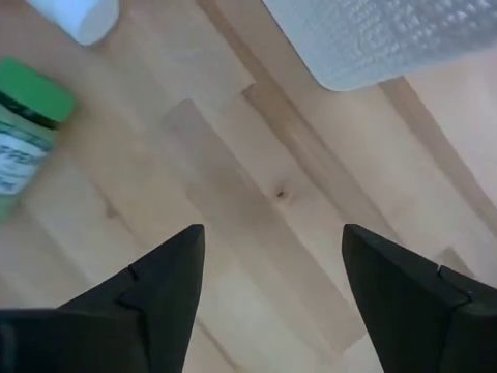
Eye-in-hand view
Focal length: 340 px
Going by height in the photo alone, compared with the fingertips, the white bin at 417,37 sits higher.
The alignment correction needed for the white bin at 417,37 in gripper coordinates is 4 cm right and 6 cm up.
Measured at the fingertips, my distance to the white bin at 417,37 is 8 cm.
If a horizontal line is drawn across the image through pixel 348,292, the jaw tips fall above it.
